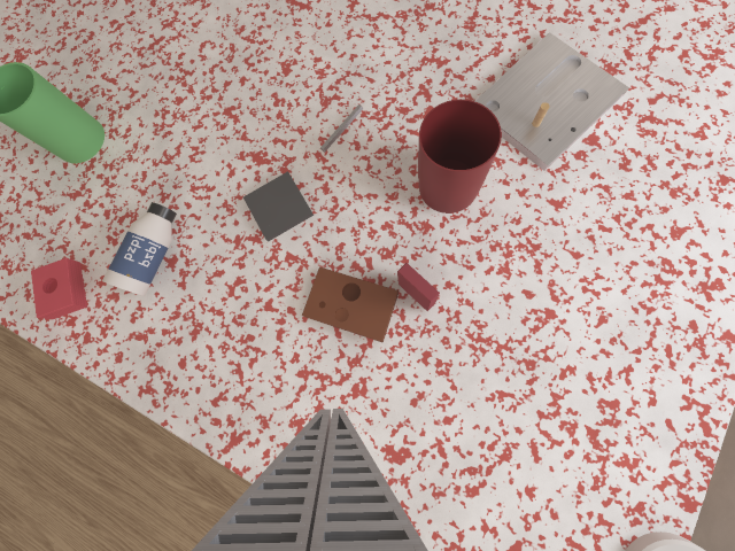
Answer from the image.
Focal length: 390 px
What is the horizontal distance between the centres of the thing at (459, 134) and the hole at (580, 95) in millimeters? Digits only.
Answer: 192
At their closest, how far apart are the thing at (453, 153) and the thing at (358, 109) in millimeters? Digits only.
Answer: 115
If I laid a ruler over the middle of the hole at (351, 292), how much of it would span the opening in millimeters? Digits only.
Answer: 21
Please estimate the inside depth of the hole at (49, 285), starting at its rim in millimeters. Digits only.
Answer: 10
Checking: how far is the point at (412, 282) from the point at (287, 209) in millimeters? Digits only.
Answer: 191
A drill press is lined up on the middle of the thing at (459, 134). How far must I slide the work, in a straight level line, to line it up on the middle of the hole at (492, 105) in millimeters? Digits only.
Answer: 113
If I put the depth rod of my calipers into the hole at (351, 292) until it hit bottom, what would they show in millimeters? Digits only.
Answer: 11
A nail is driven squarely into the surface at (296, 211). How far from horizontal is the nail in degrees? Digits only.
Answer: 89
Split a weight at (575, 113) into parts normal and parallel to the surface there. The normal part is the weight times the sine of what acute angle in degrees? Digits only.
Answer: 90
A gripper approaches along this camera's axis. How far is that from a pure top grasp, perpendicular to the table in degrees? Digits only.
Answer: 15
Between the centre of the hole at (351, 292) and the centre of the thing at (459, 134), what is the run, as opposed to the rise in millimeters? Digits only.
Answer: 175
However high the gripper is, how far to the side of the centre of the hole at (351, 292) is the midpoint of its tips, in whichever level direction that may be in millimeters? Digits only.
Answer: 107
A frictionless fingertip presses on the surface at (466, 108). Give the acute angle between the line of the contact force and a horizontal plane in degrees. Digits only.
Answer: 0
